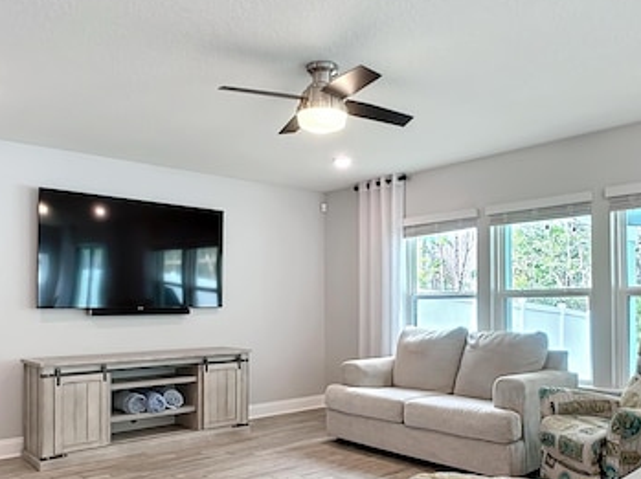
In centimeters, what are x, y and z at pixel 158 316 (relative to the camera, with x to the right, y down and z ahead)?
(-149, 74, 534)

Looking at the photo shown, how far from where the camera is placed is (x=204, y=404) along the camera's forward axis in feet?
15.9

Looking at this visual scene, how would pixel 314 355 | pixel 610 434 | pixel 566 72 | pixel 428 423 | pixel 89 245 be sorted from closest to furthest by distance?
pixel 610 434
pixel 566 72
pixel 428 423
pixel 89 245
pixel 314 355

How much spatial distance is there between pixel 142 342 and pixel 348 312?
2195 mm

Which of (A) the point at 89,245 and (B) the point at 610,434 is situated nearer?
(B) the point at 610,434

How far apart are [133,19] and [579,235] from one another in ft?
11.5

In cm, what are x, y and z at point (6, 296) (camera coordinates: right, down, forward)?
(-244, 47, 455)

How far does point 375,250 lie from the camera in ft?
19.2

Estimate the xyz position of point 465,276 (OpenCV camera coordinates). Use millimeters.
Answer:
(1360, 358, 5236)

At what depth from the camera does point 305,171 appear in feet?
18.4

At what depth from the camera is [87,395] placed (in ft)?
13.9

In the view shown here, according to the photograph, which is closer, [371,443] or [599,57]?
[599,57]

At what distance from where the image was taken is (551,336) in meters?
4.55

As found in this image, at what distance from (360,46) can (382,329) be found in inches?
131

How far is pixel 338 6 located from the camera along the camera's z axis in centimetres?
257

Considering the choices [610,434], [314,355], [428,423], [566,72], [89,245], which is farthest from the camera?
[314,355]

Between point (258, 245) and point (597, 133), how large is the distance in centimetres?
338

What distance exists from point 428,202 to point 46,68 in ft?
11.2

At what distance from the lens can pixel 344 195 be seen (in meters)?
6.41

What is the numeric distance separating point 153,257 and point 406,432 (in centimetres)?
272

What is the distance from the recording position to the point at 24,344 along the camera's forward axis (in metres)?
4.60

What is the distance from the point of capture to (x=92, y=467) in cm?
407

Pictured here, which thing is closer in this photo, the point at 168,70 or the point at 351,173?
the point at 168,70
